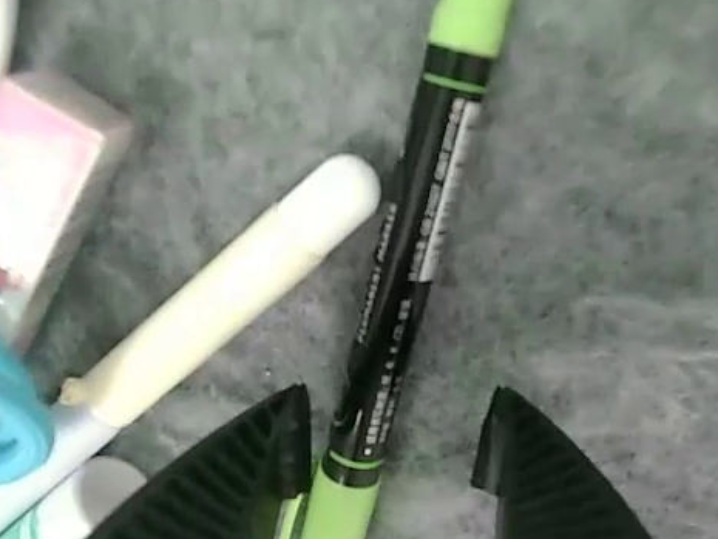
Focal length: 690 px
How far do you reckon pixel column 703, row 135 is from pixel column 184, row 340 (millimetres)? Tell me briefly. Best guess: 93 millimeters.
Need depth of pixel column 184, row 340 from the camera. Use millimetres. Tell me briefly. The depth is 124 millimeters.
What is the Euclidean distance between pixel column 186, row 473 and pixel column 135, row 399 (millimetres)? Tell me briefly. Approximately 30 millimeters.
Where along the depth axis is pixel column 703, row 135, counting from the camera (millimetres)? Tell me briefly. Roughly 110 millimeters from the viewpoint.
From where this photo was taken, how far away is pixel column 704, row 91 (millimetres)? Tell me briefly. About 108 millimeters.
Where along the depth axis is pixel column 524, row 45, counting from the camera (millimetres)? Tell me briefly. Depth: 107 millimeters.
